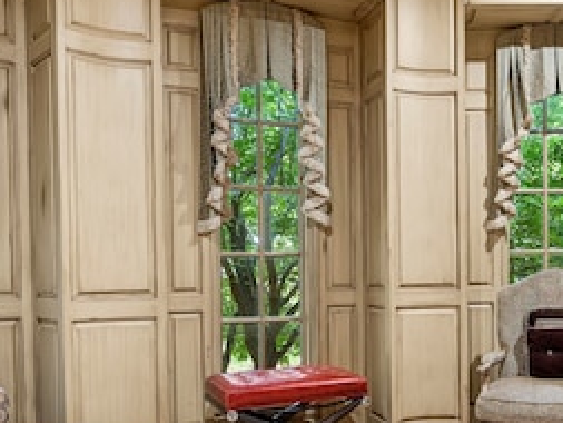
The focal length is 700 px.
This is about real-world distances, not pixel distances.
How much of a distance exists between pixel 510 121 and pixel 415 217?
891 mm

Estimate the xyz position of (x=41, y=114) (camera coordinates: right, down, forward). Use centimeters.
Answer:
(-113, -45, 360)

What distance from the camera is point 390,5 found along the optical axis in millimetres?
4142

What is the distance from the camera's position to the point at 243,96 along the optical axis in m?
4.33

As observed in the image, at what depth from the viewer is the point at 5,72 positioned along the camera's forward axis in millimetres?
3726

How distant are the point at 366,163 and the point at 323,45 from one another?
2.45ft

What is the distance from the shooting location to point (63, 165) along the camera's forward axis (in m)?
3.43

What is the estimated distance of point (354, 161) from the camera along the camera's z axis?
4.45m

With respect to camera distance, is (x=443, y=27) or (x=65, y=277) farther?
(x=443, y=27)

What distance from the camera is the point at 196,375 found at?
4.04 m

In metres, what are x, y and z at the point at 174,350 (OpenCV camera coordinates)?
(-0.59, 0.79, 4.01)

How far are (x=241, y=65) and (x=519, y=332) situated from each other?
2.21m

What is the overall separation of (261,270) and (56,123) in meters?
1.43

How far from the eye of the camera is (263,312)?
4.24m

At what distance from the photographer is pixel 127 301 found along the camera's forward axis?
11.5 feet

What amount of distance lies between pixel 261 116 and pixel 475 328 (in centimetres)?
185

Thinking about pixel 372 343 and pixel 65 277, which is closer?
pixel 65 277

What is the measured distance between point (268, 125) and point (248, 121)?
127mm

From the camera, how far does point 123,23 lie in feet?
12.0

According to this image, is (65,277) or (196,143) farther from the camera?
(196,143)

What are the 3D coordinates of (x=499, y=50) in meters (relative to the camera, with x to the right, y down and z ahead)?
(1.38, -1.01, 4.37)
